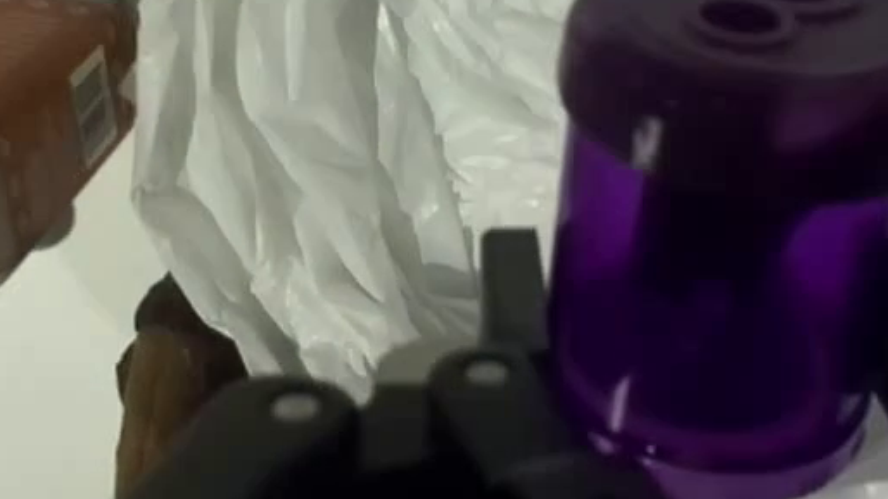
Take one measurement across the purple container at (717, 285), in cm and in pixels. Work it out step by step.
Real size ≈ 3.7 cm
Edges: (562, 181), (884, 261)
Apparent size = √((884 - 562)² + (261 - 181)²) = 332 px
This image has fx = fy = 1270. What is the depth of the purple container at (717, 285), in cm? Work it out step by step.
Depth = focal length × real size / apparent size = 1270 × 3.7 / 332 = 14.2 cm
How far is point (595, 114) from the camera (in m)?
0.138
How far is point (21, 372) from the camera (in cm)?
46.4
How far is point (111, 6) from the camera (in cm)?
34.4
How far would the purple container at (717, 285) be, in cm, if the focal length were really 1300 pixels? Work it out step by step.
Depth = focal length × real size / apparent size = 1300 × 3.7 / 332 = 14.5 cm
